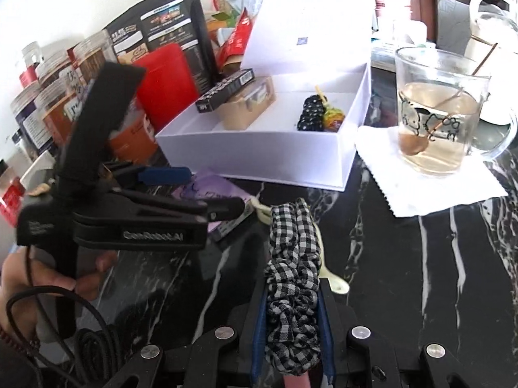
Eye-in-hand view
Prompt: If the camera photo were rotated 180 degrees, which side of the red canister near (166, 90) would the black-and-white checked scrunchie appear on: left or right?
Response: left

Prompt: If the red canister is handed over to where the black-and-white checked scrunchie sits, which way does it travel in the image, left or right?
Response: right

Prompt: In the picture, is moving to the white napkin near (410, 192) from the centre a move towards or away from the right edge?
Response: towards

